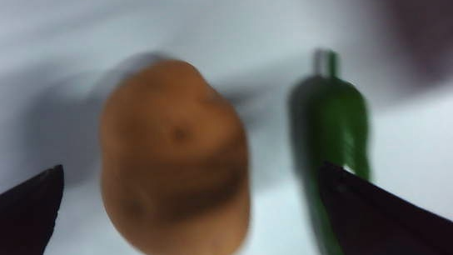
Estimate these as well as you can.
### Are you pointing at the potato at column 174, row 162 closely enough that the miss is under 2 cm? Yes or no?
Yes

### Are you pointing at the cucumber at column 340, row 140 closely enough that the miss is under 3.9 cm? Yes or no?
No

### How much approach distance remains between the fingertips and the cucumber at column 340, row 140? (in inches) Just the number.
2.3

